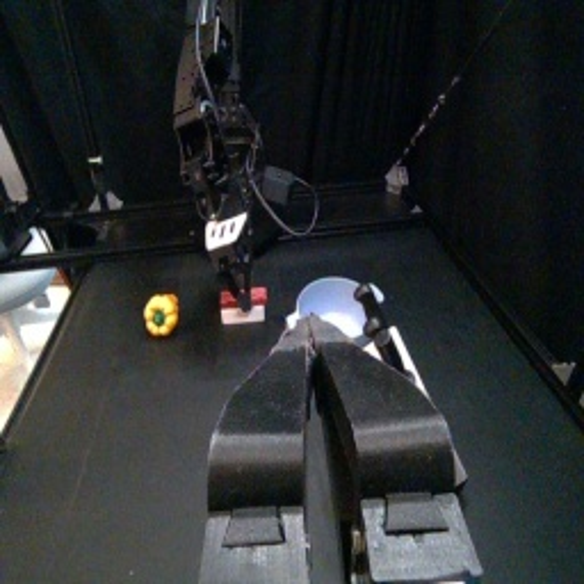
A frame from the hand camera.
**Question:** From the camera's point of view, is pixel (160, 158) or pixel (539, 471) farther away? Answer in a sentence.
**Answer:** That's pixel (160, 158).

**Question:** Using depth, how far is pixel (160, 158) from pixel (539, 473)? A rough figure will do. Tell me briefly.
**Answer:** Just about 945 mm.

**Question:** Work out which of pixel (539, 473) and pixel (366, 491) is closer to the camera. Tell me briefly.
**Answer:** Pixel (366, 491), by the look of it.

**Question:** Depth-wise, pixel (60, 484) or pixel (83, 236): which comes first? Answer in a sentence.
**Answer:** It's pixel (60, 484).

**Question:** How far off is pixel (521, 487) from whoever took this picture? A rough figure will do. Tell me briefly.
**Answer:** Depth: 423 mm.

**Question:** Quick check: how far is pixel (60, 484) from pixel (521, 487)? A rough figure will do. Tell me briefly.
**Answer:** About 560 mm, straight-line.

